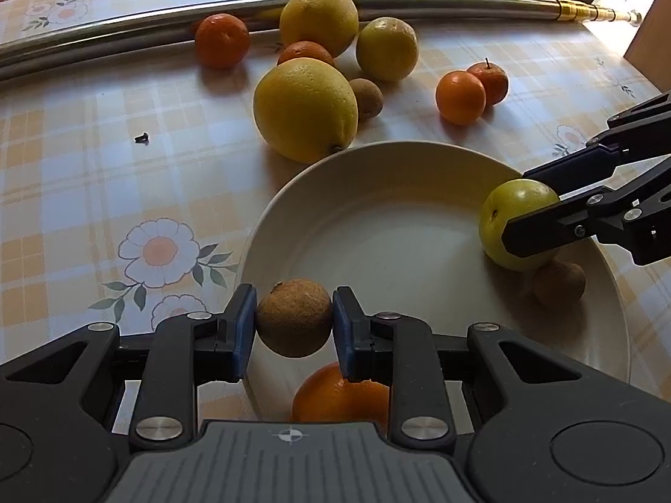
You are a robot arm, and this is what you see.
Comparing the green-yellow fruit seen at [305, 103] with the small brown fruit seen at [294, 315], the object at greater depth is the green-yellow fruit.
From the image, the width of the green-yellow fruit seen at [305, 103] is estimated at 5.4 centimeters.
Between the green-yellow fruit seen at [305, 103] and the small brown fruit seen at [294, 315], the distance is 12.3 centimeters.
